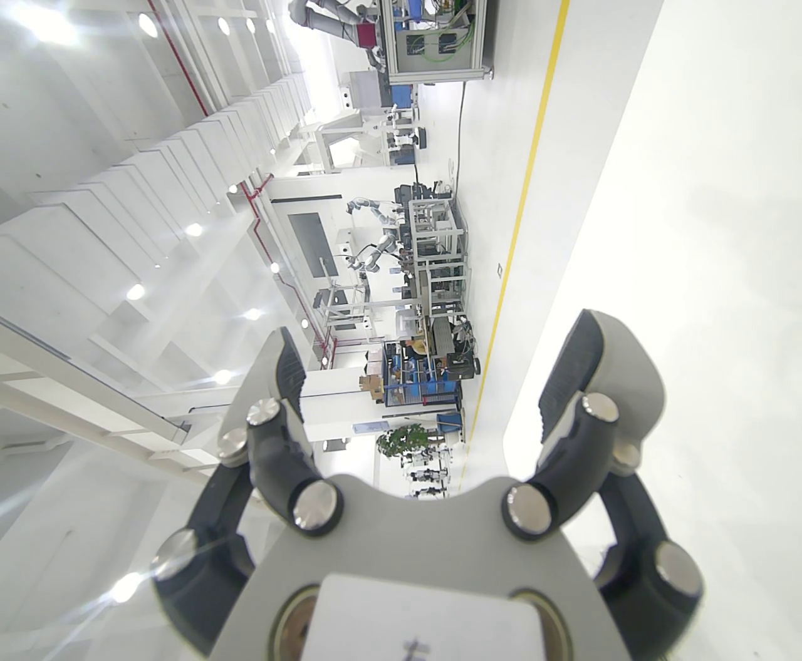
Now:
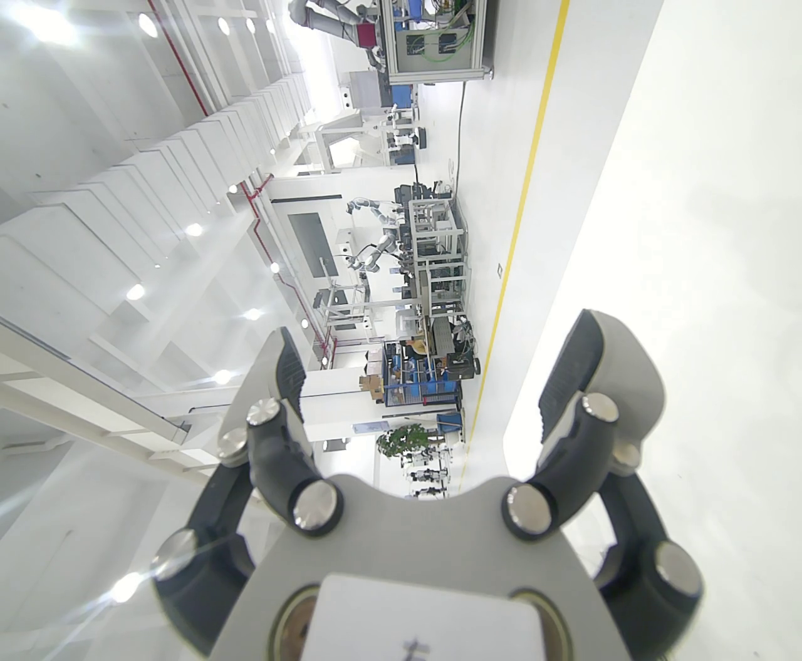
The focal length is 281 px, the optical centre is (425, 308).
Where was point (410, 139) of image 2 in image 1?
[410, 139]
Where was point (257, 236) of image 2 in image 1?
[257, 236]
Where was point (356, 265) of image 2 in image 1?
[356, 265]
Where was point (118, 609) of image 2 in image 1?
[117, 610]
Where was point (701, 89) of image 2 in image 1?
[701, 91]
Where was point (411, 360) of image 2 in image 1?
[411, 360]
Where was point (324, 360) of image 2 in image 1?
[324, 360]
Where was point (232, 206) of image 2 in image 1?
[232, 206]
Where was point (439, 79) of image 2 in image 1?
[439, 79]
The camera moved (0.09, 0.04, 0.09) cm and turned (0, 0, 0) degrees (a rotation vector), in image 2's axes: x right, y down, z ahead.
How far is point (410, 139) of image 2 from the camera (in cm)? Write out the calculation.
In image 1: (410, 139)
Lens distortion: small
Corrected for the turn = (410, 139) rotated by (0, 0, 0) degrees = (410, 139)
Parallax in x = 410 − 410 = 0 px, too small to triangulate
Estimated depth ≈ 657.2 cm
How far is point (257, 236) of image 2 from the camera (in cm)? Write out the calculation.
In image 1: (257, 236)
Lens distortion: small
Corrected for the turn = (257, 236) rotated by (0, 0, 0) degrees = (257, 236)
Parallax in x = 257 − 257 = 0 px, too small to triangulate
Estimated depth ≈ 637.3 cm
